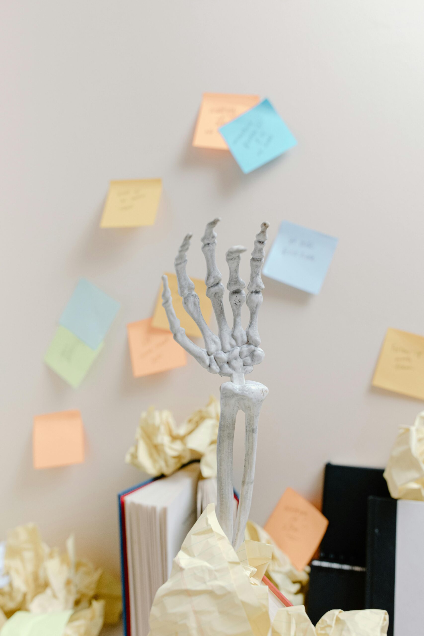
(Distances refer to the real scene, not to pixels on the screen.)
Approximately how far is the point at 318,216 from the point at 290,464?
0.43m

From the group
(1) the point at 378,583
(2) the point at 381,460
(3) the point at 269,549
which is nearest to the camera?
(3) the point at 269,549

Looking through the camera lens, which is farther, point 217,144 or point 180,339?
point 217,144

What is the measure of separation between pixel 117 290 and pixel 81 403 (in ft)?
0.75

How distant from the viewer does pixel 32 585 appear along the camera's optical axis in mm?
712

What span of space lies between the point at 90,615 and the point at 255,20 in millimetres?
1000

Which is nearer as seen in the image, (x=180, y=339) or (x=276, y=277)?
(x=180, y=339)

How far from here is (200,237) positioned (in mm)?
796

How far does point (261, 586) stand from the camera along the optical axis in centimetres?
36

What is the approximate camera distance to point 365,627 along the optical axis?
0.38 m

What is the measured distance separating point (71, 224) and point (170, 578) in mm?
656

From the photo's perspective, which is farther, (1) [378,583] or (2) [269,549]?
(1) [378,583]

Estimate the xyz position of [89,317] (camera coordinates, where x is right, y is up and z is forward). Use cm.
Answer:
(-23, 0, 83)

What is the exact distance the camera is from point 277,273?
0.75 metres

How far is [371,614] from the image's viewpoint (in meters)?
0.40

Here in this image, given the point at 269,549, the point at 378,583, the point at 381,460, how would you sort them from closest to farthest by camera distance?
the point at 269,549 → the point at 378,583 → the point at 381,460

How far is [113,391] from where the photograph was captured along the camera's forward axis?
826 mm

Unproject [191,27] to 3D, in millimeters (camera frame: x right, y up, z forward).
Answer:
(-35, 503, 763)

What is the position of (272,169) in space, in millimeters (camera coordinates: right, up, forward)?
(103, 252, 750)

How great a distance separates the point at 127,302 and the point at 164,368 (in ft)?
0.46

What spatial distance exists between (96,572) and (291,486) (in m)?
0.38

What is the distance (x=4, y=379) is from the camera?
87 centimetres

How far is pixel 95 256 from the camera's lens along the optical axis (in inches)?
32.4
